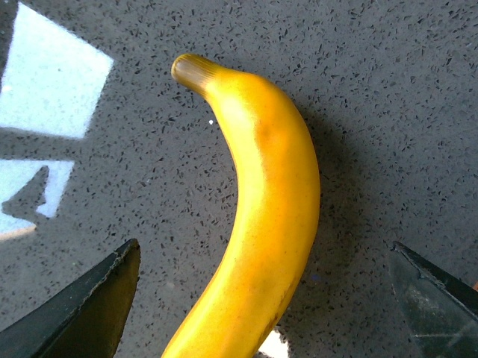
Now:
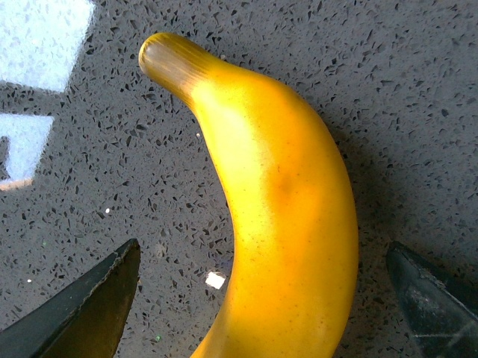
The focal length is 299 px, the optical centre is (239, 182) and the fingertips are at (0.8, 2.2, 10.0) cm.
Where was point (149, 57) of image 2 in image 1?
[178, 68]
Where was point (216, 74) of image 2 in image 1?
[221, 74]
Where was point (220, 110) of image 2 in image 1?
[224, 95]
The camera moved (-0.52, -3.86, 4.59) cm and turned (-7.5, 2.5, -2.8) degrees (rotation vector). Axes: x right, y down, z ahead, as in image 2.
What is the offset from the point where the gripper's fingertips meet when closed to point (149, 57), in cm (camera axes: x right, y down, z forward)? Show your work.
Same point in image 1: (178, 68)
Lens distortion: small
Without the rotation = (178, 68) rotated by (7.5, -2.5, 2.8) degrees = (167, 16)
Parallax in y = 16 - 57 = -41 px
Pixels from centre = 16 - 182 = -166 px
Depth = (focal length × move down - pixels from centre × move ahead) / parallax = (299 × (-3.86) - (-166) × 4.59) / (-41) = (-1154.14 - (-761.94)) / (-41) = -392.2 / (-41) = 9.6 cm
Right of the camera = (x - centre x) × depth / focal length = (149 - 239) × 9.6 / 299 = -2.9 cm
Down from the camera = (y - centre y) × depth / focal length = (57 - 182) × 9.6 / 299 = -4.0 cm
Offset = (right, down, depth) - fingertips = (-2.9, -4.0, 9.6) - (0.8, 2.2, 10.0) = (-3.7, -6.2, -0.4) cm
If I closed now, would that point be between the fingertips? no
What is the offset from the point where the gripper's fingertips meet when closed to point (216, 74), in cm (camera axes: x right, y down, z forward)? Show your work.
Same point in image 1: (221, 74)
Lens distortion: small
Without the rotation = (221, 74) rotated by (7.5, -2.5, 2.8) degrees = (213, 26)
Parallax in y = 26 - 74 = -48 px
Pixels from centre = 26 - 182 = -156 px
Depth = (focal length × move down - pixels from centre × move ahead) / parallax = (299 × (-3.86) - (-156) × 4.59) / (-48) = (-1154.14 - (-716.04)) / (-48) = -438.1 / (-48) = 9.1 cm
Right of the camera = (x - centre x) × depth / focal length = (216 - 239) × 9.1 / 299 = -0.7 cm
Down from the camera = (y - centre y) × depth / focal length = (74 - 182) × 9.1 / 299 = -3.3 cm
Offset = (right, down, depth) - fingertips = (-0.7, -3.3, 9.1) - (0.8, 2.2, 10.0) = (-1.5, -5.5, -0.9) cm
If I closed now, would that point be between the fingertips? no
